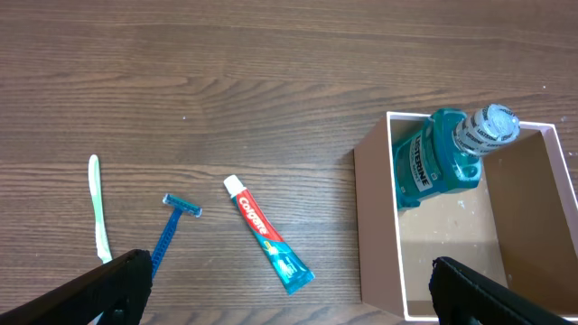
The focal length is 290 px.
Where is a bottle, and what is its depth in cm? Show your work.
Pixel: (438, 156)
Edges: (440, 109), (466, 189)
Apparent size = √((466 - 440)² + (189 - 109)²) = 84 px
Actual size ≈ 7.3 cm
Depth = focal length × actual size / apparent size = 290 × 7.3 / 84 = 25.2 cm
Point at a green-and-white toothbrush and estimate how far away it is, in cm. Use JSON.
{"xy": [103, 251], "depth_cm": 30.4}
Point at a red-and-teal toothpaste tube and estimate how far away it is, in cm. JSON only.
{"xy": [295, 275], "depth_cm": 31.6}
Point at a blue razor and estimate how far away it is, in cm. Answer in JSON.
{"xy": [183, 207], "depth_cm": 32.0}
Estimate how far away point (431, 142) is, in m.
0.259
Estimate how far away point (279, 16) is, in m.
0.434
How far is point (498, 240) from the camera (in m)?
0.365
